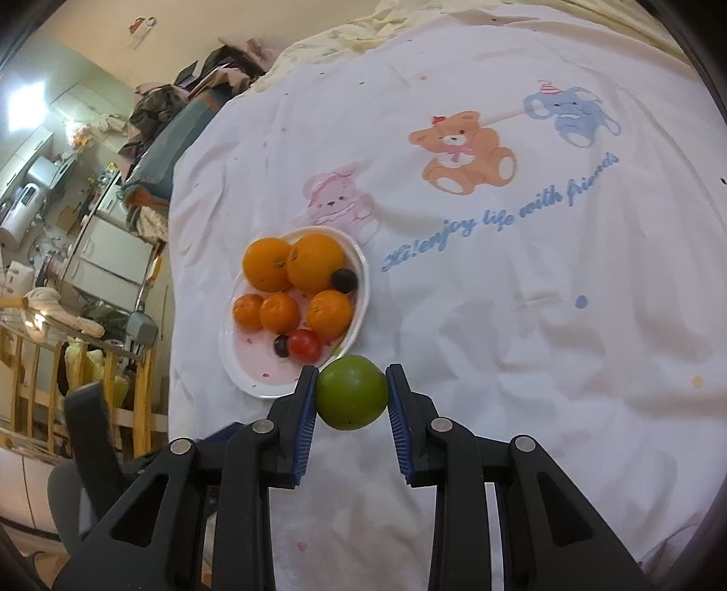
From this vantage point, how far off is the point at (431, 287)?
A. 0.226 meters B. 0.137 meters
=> A
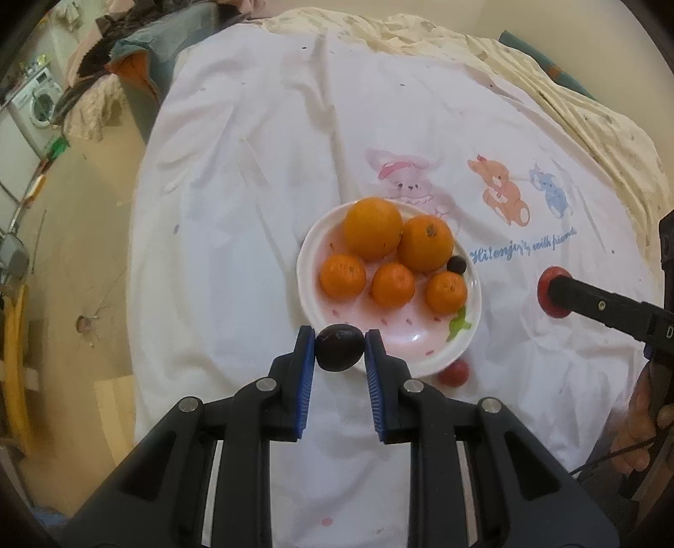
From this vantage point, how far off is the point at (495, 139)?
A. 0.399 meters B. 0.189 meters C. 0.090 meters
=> A
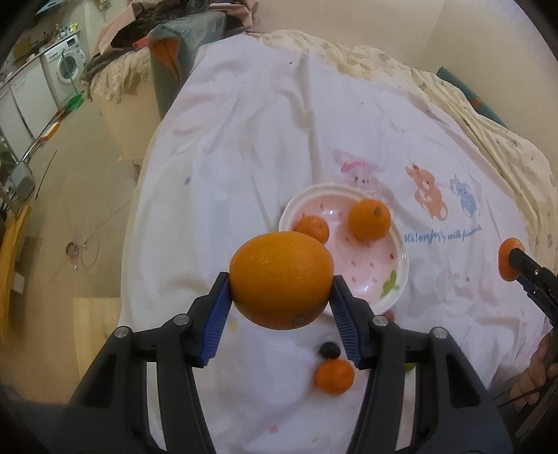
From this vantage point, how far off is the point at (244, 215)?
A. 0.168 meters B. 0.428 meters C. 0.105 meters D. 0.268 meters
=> D
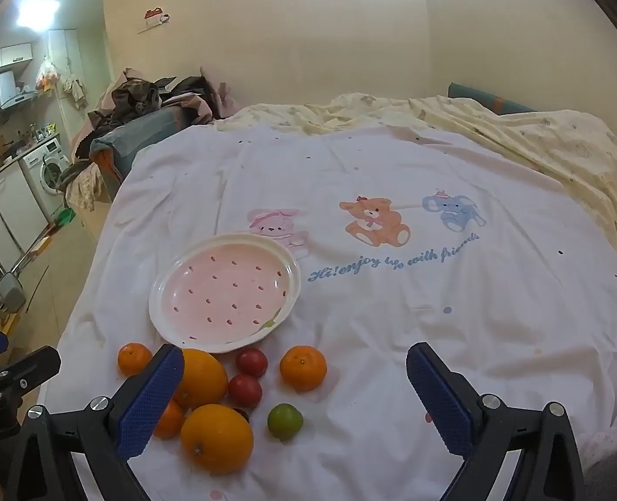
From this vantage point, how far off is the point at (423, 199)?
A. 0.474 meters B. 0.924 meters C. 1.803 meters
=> A
